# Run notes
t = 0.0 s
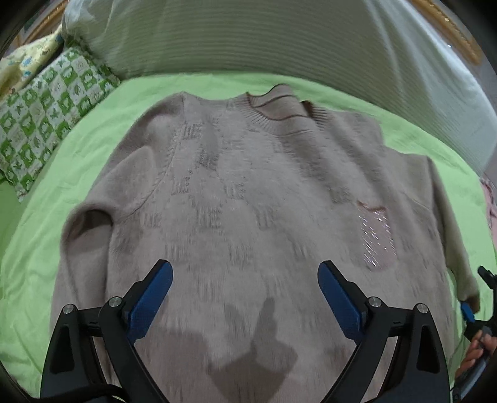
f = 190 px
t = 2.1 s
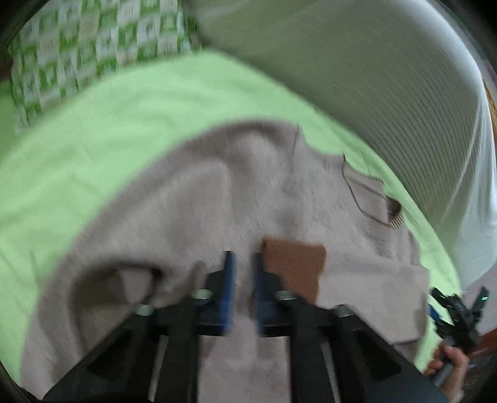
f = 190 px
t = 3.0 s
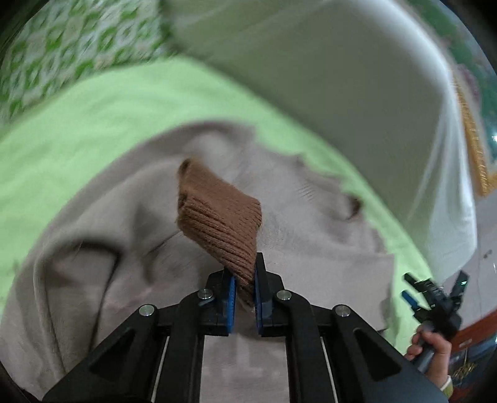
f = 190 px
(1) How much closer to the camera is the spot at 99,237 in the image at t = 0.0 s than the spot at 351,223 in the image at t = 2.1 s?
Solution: 5.7 cm
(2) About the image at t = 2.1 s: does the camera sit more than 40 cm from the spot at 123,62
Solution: No
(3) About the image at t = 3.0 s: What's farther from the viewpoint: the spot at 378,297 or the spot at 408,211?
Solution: The spot at 408,211
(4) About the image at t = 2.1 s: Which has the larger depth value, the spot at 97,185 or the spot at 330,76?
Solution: The spot at 330,76
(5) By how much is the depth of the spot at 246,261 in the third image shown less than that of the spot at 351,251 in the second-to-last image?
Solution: 9.4 cm
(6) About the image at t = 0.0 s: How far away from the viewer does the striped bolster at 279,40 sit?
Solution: Approximately 25.6 cm
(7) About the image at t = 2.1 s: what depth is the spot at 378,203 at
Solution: Approximately 22.1 cm
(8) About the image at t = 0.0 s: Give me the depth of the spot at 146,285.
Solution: Approximately 7.9 cm
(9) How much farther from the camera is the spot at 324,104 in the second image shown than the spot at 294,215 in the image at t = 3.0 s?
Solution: 5.9 cm
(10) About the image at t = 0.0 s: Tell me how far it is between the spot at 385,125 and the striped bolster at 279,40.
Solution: Approximately 26.8 cm
